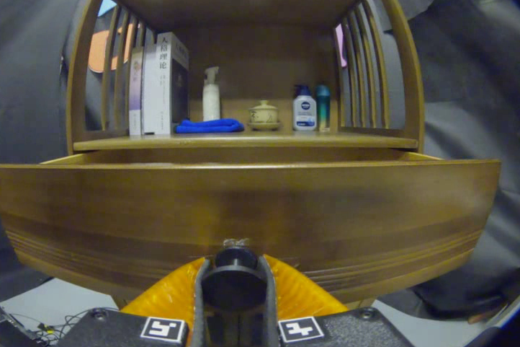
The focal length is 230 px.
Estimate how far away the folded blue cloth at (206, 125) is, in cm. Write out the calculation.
True size ~ 13.9 cm
Edge pixels: (177, 126), (242, 125)
Size in the image = sqrt((242 - 177)**2 + (126 - 125)**2) = 65 px
Depth = focal length * true size / size in the image = 230 * 13.9 / 65 = 49.2 cm
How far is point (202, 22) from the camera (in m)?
0.515
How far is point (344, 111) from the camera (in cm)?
53.8
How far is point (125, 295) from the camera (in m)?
0.145
